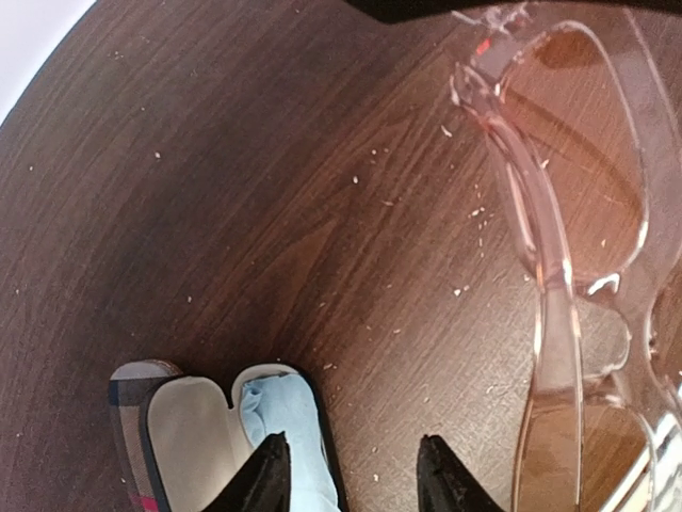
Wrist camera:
depth reading for the point at (499, 26) (centimeters)	22.1
the point at (499, 26) to the point at (84, 218) dist (centimeters)	36.5
lens-to-point at (642, 161) distance (centimeters)	19.8
the point at (491, 177) to the point at (642, 161) straight line (centimeters)	13.0
the point at (218, 235) depth estimate (centimeters)	22.0
the point at (409, 256) z distance from camera (centimeters)	20.7
the point at (491, 177) distance from viewpoint (centimeters)	20.8
